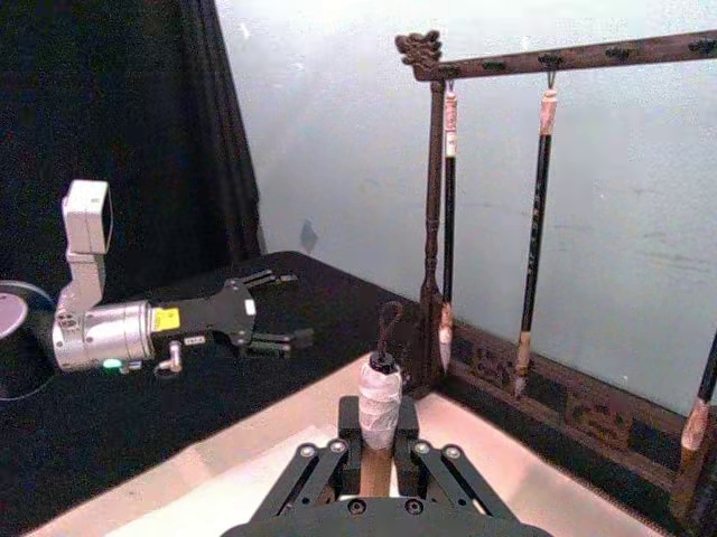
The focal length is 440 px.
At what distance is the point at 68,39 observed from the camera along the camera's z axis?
0.78m

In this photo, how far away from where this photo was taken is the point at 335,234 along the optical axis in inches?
33.15

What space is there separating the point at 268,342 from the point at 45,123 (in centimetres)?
68.9

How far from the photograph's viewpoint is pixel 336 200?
0.80 m

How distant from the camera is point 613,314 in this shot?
1.553ft

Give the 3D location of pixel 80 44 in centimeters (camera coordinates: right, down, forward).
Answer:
(-49.9, -40.8, 79.0)

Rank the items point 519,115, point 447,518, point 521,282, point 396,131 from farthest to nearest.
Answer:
point 396,131, point 521,282, point 519,115, point 447,518

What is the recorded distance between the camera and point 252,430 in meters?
0.47

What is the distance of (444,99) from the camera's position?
37.6cm

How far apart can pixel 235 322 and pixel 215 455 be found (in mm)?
140

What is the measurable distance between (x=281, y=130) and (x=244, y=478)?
66.1cm

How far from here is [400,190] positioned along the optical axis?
669 millimetres

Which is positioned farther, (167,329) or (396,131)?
(396,131)

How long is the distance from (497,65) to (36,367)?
1.497 ft

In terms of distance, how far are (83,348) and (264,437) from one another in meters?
0.19

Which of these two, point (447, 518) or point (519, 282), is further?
point (519, 282)

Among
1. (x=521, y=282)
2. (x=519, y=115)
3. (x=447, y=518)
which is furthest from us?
(x=521, y=282)

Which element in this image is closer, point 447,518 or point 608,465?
point 447,518

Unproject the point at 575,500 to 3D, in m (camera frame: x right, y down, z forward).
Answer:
(0.180, 0.191, 0.360)

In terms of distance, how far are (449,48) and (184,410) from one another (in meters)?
0.53

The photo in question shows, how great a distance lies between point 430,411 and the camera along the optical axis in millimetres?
472

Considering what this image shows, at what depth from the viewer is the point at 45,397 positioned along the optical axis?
55.3 cm

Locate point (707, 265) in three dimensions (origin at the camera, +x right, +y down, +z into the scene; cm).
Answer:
(31.6, -0.3, 39.3)
